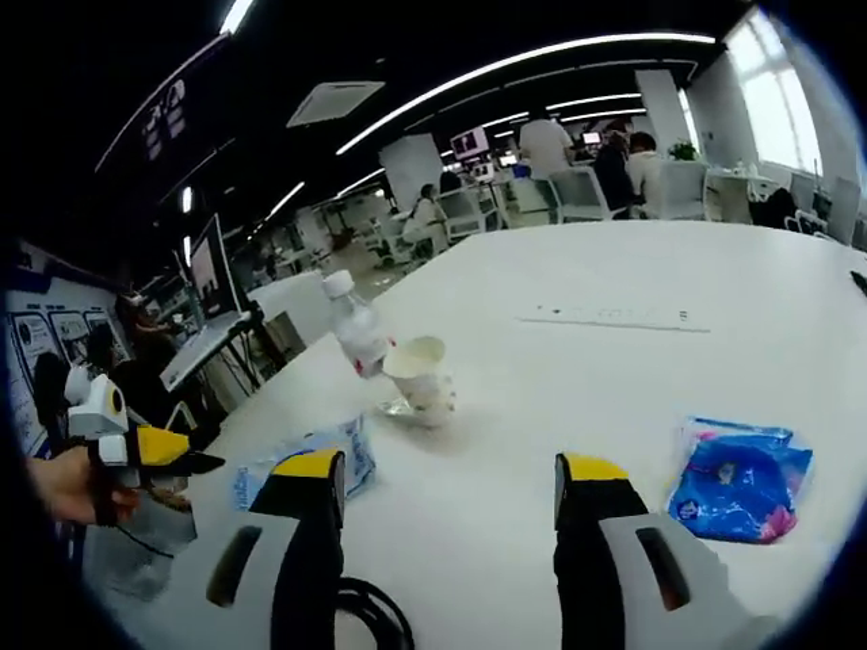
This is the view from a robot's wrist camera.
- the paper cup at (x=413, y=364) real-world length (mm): 93
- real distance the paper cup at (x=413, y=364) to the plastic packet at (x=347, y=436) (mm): 127
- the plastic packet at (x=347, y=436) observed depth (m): 0.303
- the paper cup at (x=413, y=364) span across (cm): 5.0
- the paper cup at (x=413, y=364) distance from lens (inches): 10.8
